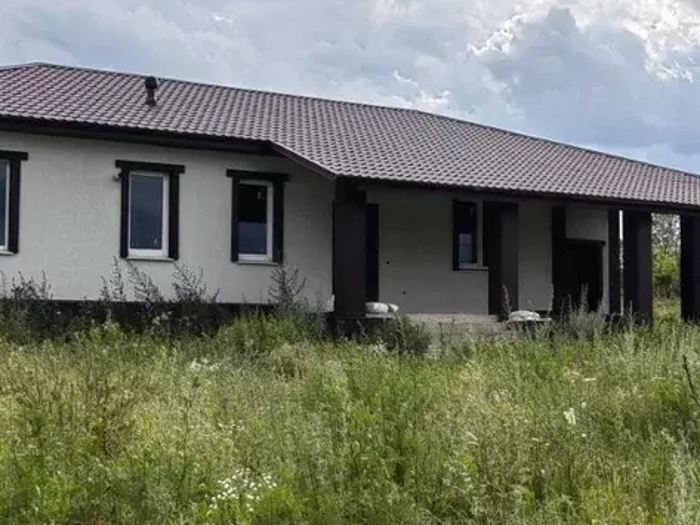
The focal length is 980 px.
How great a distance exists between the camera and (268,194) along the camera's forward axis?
58.6 ft

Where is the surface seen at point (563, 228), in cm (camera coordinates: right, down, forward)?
(477, -76, 2193)

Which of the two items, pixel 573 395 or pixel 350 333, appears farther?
pixel 350 333

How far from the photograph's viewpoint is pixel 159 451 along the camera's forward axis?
444 centimetres

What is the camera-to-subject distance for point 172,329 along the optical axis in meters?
15.7

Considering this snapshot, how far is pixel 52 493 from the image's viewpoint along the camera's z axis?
147 inches

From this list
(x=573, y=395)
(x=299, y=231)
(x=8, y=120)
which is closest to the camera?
(x=573, y=395)

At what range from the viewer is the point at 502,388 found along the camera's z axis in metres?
6.81

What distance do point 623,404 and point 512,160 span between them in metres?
15.5

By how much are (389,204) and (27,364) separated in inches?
513

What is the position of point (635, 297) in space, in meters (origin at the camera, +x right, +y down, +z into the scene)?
(5.84, 0.73, 20.05)

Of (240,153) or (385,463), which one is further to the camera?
(240,153)

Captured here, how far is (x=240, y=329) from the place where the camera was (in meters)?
13.2

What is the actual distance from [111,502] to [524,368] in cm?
475

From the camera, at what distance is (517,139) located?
24492mm

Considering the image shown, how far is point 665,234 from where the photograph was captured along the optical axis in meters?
50.2

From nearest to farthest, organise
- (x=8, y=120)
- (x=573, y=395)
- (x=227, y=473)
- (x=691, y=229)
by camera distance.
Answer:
(x=227, y=473)
(x=573, y=395)
(x=8, y=120)
(x=691, y=229)

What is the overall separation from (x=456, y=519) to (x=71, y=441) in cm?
186

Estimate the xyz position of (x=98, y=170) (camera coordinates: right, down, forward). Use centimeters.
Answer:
(-414, -151, 1610)

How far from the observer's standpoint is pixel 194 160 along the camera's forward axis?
17.0 metres

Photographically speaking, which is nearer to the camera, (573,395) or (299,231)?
(573,395)

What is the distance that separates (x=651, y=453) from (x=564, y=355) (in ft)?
13.8

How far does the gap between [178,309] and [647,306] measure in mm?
9605
